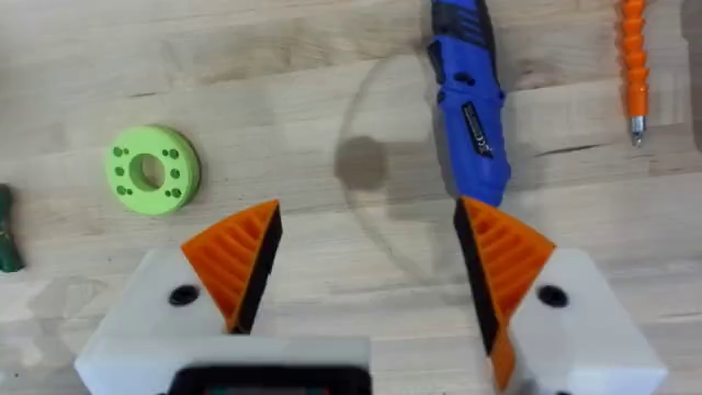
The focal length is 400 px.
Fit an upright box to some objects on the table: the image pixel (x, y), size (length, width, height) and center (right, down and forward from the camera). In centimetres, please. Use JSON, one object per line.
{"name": "green plastic ring", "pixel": [180, 161], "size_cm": [9.0, 8.4, 2.1], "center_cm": [-19.4, -2.8, 40.3]}

